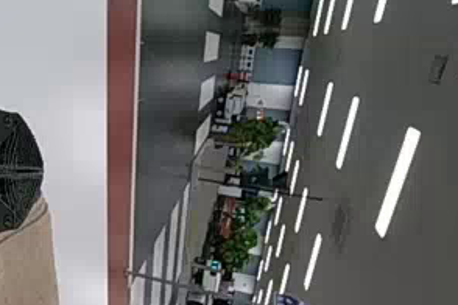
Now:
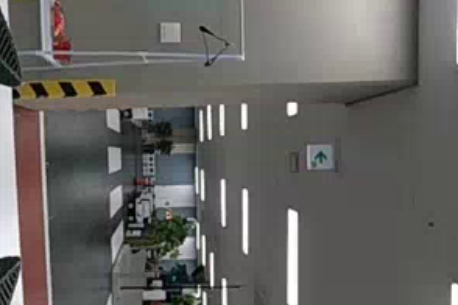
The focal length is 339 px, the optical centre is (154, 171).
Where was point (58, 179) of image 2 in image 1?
[151, 62]
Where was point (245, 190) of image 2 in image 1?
[356, 99]
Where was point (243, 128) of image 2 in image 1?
[376, 20]
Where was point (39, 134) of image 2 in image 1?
[136, 8]
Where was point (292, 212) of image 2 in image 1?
[413, 131]
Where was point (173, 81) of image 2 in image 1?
out of view
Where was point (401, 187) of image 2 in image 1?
out of view
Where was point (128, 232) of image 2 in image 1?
[214, 127]
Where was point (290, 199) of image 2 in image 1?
[415, 116]
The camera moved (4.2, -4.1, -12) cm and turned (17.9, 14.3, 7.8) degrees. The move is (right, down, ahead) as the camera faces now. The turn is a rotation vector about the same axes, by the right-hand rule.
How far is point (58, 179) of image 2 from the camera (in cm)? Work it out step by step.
In image 1: (151, 62)
Lens distortion: small
Corrected for the turn = (151, 62) rotated by (-17.9, -14.3, -7.8) degrees = (59, 177)
Disparity in y = 177 - 179 = -2 px, too small to triangulate
Depth by eye ~ 368.3 cm
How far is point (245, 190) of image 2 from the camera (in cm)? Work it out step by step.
In image 1: (356, 99)
Lens distortion: small
Corrected for the turn = (356, 99) rotated by (-17.9, -14.3, -7.8) degrees = (248, 190)
Disparity in x = 248 - 245 = 3 px, too small to triangulate
Depth by eye ~ 662.2 cm
